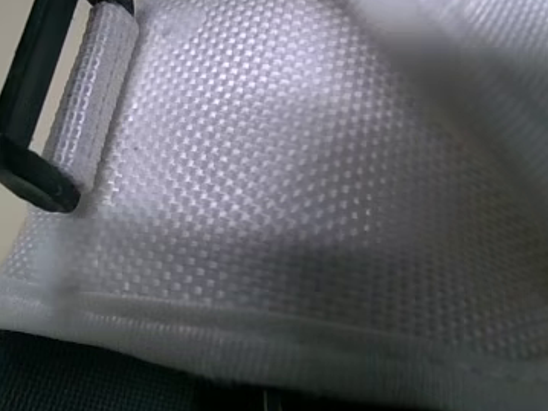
> Straight-line distance, the spot at (90, 281) to the spot at (229, 361)? I need it in m.
0.020
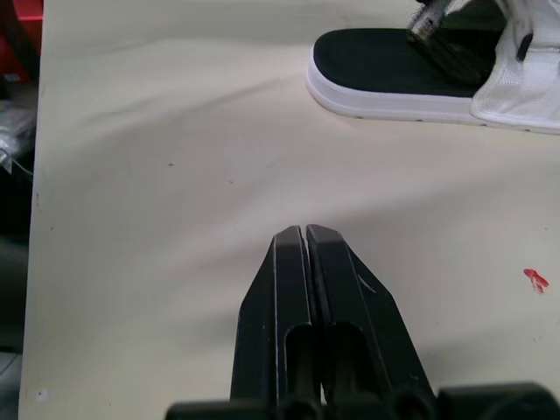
> Straight-line distance, the spot at (250, 162) to the spot at (469, 120)? I need it in m.
0.156
